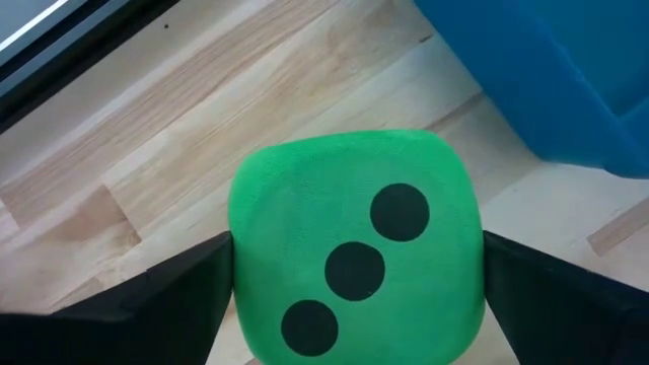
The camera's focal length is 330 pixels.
Pointing the fingers straight at the green die near (x=355, y=217) calls for a shift of 0.2 cm left and 1.4 cm up.
Ignoring sideways offset, the blue tray near (x=553, y=54) is ahead of the fingertips along the gripper's axis by 1.6 cm.
The left/right gap between the gripper fingers and the blue tray near (x=553, y=54) measures 6.2 cm right.
To point right at the blue tray near (x=553, y=54), the image-frame shift for the gripper is up.
